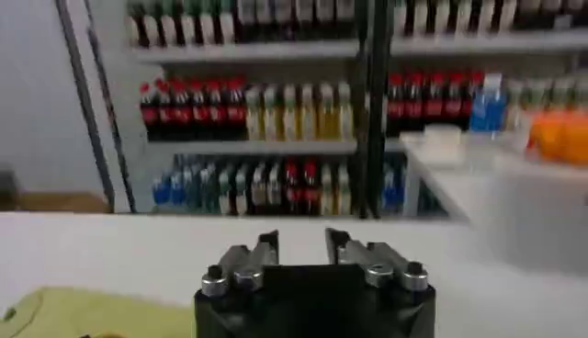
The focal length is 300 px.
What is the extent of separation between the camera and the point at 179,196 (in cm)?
123.7

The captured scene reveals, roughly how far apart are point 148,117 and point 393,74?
0.917 m

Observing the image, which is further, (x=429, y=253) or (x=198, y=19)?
(x=198, y=19)

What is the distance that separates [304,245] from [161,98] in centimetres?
98.3

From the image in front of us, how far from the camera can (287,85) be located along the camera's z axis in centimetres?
112.1

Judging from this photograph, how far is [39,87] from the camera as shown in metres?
1.782

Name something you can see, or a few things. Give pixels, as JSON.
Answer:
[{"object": "shirt", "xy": [84, 312]}]

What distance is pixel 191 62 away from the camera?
1119 mm

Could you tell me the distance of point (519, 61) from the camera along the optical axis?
1058 mm

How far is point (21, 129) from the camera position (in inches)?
75.54

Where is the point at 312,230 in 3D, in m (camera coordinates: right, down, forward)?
(0.021, 0.070, 0.373)

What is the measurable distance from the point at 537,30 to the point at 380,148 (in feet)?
2.169

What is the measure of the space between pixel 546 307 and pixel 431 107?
82.8 centimetres

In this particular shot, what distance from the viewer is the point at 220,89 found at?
1.099m

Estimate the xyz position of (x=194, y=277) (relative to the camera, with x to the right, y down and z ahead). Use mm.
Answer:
(-111, 113, 325)

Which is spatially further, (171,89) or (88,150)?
(88,150)

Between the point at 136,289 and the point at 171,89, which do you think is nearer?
the point at 136,289

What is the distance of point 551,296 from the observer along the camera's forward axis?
0.857 feet
